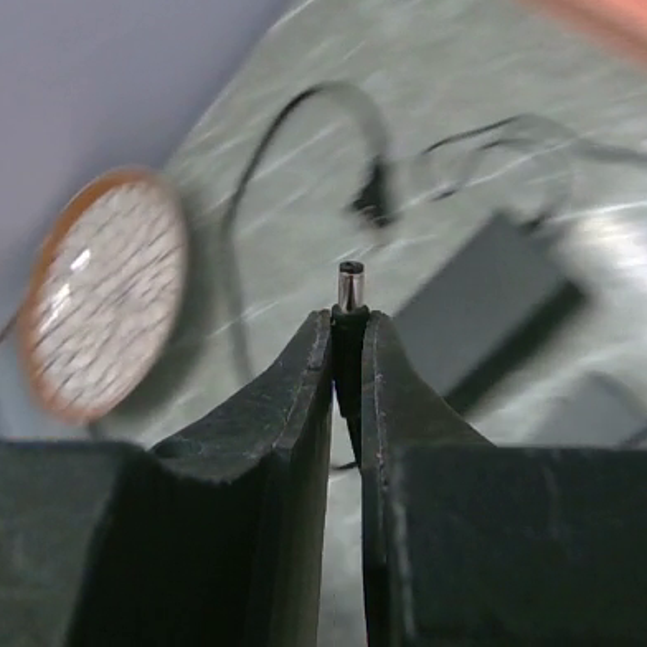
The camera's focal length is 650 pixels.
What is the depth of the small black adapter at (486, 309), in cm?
33.6
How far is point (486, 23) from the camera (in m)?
0.42
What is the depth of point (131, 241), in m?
0.54
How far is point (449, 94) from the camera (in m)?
0.42
